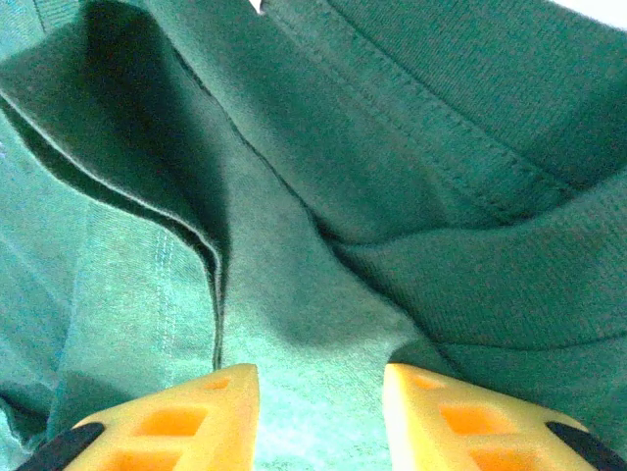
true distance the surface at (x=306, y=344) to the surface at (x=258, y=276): 2.0 centimeters.
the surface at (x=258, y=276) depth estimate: 9.5 centimeters.
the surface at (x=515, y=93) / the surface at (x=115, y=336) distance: 13.2 centimeters.
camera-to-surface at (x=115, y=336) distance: 12.8 centimeters.
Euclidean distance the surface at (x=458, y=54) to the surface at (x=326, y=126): 2.8 centimeters.
